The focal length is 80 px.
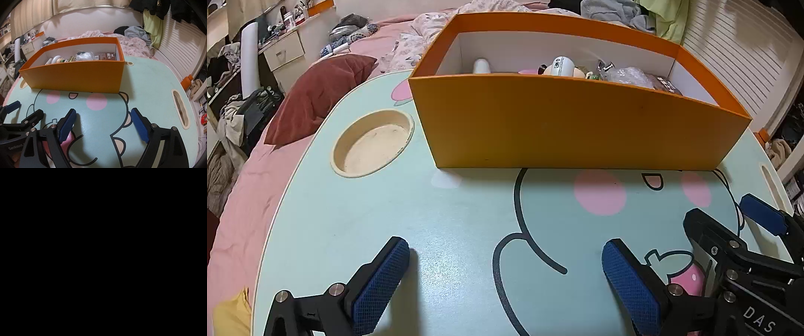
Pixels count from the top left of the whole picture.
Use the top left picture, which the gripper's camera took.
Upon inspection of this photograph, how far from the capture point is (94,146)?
0.288ft

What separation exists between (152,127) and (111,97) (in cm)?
8.9

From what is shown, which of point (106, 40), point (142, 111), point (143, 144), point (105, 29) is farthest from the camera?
point (105, 29)

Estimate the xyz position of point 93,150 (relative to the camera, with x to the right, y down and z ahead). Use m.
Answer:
(-0.012, 0.085, 0.084)

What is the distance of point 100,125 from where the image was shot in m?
0.108

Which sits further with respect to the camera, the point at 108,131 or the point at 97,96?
the point at 97,96

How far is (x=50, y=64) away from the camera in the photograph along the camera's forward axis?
3.88 inches

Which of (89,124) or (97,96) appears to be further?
(97,96)

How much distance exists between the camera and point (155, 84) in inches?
6.19

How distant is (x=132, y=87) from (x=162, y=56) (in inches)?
34.02

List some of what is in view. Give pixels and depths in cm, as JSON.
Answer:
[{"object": "bare mint lap table", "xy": [148, 77], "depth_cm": 17.3}]

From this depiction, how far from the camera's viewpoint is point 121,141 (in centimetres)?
9.1

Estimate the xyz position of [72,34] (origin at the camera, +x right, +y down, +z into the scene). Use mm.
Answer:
(-571, -997, 1148)

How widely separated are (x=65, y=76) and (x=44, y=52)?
18.9 cm

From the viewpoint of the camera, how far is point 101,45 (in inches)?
7.65

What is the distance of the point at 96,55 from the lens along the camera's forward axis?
7.89 inches

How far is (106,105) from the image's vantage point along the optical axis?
0.131 metres

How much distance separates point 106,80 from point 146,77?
0.373 ft
